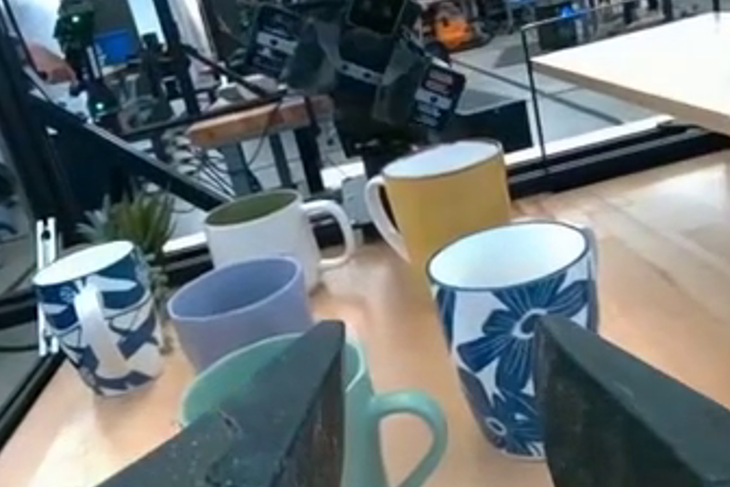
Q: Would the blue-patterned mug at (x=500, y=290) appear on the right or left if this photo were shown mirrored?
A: Left.
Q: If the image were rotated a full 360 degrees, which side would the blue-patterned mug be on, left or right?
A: Right.
